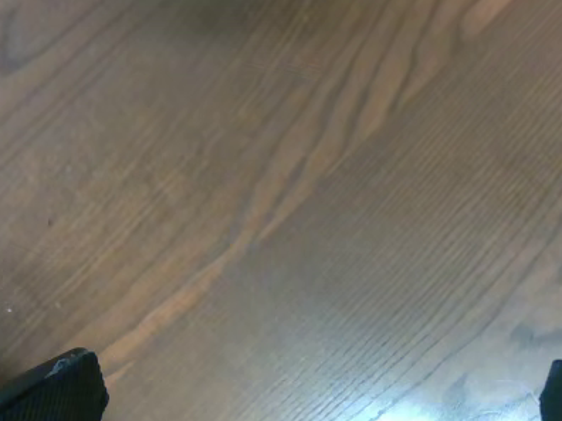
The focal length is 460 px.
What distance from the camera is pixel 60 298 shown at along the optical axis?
1.284ft

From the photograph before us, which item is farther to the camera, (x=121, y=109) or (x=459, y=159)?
(x=121, y=109)

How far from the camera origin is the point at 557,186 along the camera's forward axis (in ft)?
1.075

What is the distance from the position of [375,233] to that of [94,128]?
24.3 cm

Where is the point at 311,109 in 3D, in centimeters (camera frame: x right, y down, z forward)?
(2.4, -7.8, 36.1)

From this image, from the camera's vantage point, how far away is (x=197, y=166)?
374 millimetres

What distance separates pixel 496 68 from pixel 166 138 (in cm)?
26.1

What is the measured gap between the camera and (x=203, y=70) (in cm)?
37.6

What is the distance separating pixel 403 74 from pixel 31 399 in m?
0.332

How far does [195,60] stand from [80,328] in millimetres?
238

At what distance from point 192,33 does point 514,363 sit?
359 millimetres

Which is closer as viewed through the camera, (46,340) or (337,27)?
(337,27)

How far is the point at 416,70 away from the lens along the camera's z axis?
348 millimetres

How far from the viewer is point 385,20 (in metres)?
0.353

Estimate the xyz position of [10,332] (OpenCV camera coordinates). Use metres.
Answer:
(-0.225, 0.102, 0.398)

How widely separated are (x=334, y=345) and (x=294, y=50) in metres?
0.232

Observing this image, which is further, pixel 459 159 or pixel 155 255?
pixel 155 255

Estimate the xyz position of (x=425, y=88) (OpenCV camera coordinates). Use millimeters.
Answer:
(110, -93, 346)

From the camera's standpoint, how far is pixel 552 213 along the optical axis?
0.328 meters

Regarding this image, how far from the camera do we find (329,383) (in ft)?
1.153

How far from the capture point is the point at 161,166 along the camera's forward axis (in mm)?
380
